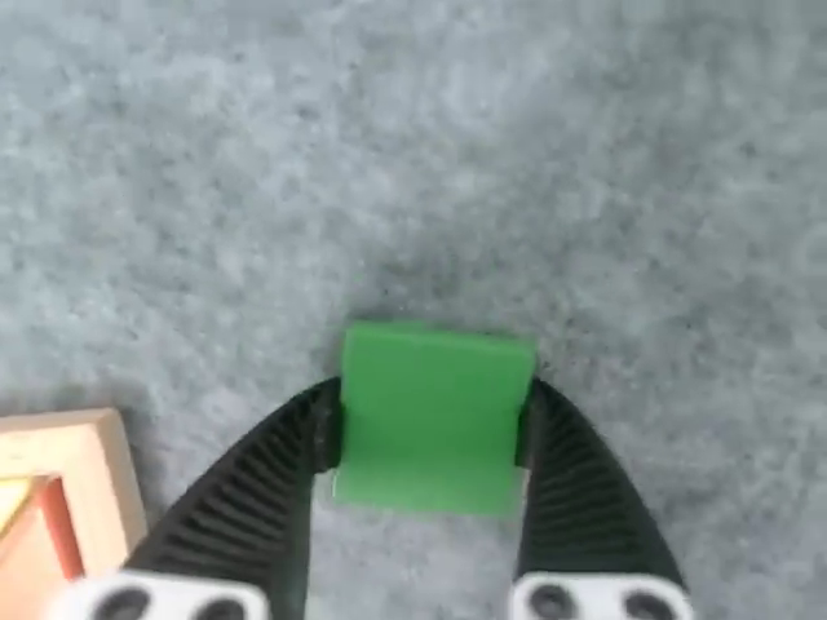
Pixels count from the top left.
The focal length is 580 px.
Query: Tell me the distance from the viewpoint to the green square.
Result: Maybe 0.105 metres.
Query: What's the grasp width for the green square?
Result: About 0.032 metres, judging by the image.
